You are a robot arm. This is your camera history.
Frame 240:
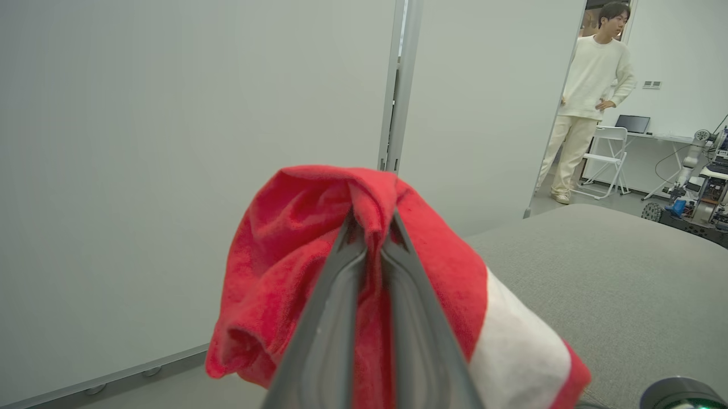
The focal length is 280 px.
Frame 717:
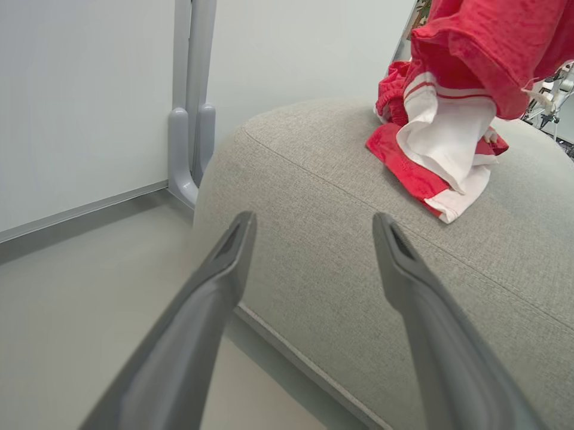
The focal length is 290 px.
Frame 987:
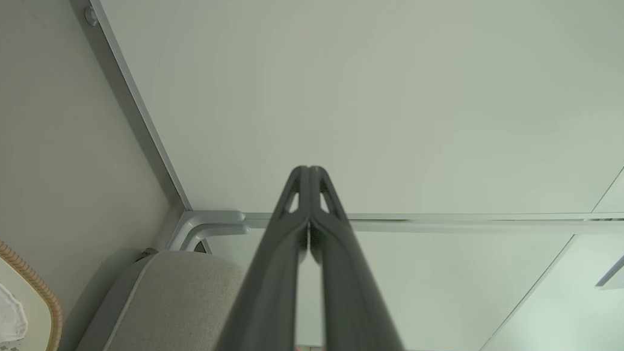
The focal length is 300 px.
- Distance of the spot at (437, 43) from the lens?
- 512 millimetres
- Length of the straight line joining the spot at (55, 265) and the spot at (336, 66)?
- 640 millimetres
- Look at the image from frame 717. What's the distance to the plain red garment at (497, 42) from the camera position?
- 231 millimetres
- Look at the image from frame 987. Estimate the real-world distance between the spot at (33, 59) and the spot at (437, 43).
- 699 millimetres
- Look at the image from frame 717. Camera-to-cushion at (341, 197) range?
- 283 millimetres
